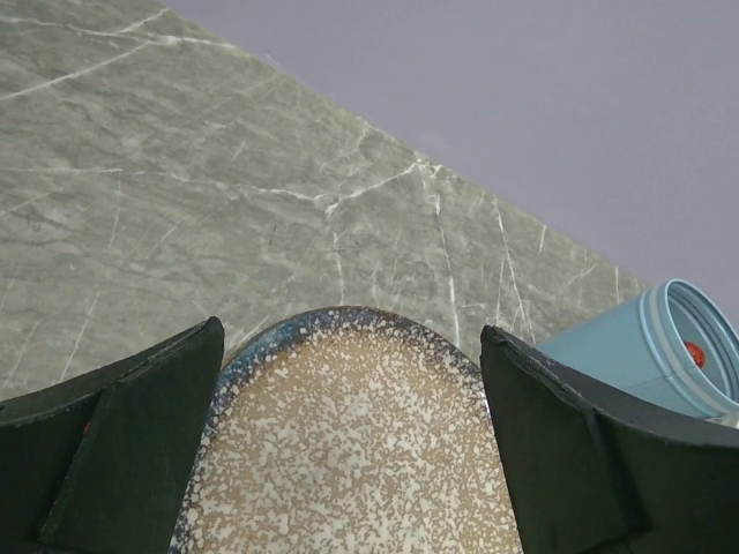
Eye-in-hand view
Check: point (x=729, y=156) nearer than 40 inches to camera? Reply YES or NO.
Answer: YES
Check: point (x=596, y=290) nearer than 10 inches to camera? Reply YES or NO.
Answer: NO
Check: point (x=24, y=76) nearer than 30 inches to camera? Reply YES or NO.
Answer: YES
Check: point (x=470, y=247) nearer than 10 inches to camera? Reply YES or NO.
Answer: NO
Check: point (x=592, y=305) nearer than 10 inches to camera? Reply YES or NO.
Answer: NO
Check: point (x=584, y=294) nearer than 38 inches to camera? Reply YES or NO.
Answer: YES
